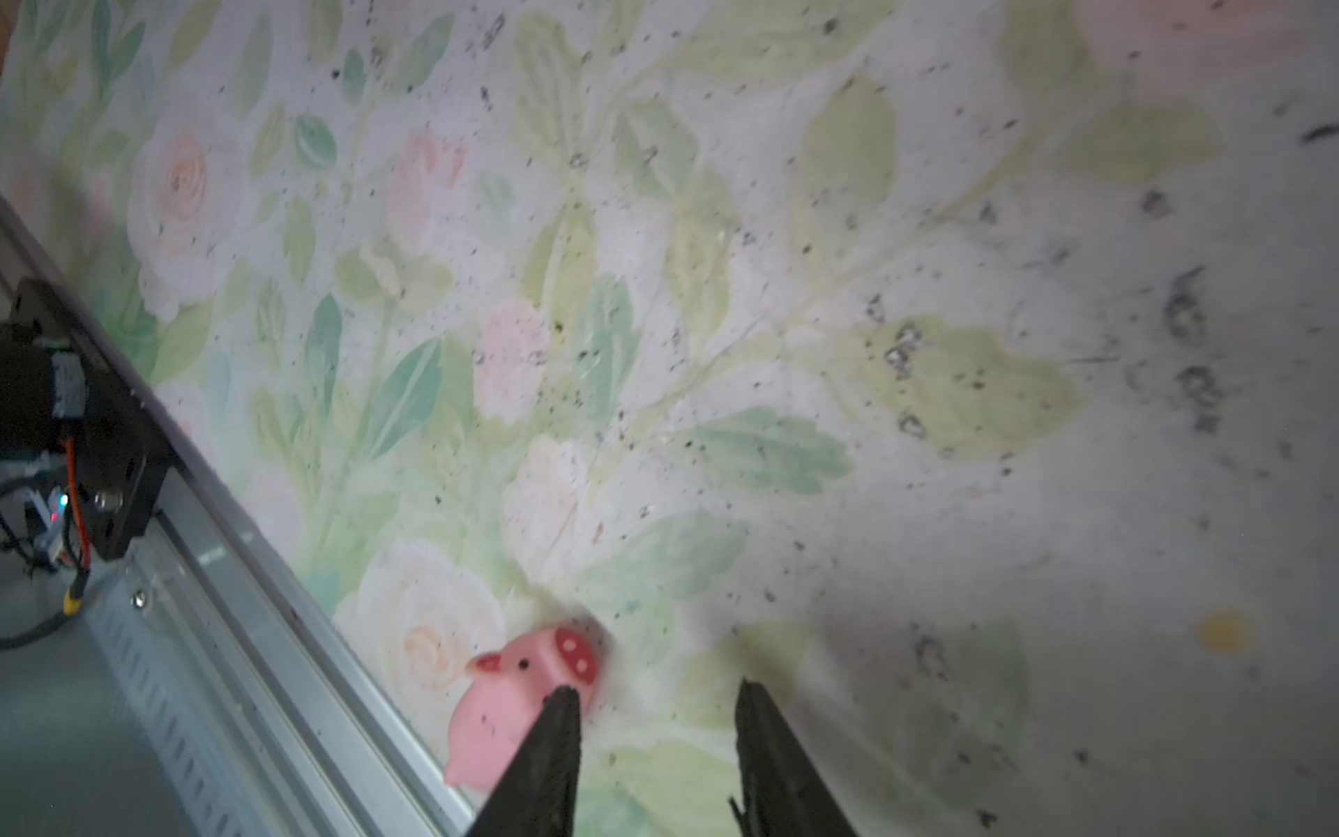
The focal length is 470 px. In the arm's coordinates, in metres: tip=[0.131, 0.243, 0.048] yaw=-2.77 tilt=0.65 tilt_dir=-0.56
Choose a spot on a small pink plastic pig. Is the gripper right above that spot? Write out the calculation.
Small pink plastic pig: pixel (546, 660)
Going straight down, the gripper lands at: (711, 640)
Gap right in the image ≈ -0.043 m
Gap up in the image ≈ -0.005 m
Image right, in the arm's axes = (cos(yaw), sin(yaw)) = (cos(-2.77), sin(-2.77)) = (-0.932, -0.363)
Image up, in the arm's axes = (-sin(yaw), cos(yaw)) = (0.363, -0.932)
Move = gap right × image right + gap up × image up = -0.043 × (-0.932, -0.363) + (-0.005) × (0.363, -0.932) = (0.038, 0.020) m
Goal = tip + move = (0.131, 0.243) + (0.038, 0.020) = (0.169, 0.263) m
Length of the move = √(0.038² + 0.020²) = 0.043 m
Lined up (within 0.02 m)? 0.043 ≥ 0.02, so no
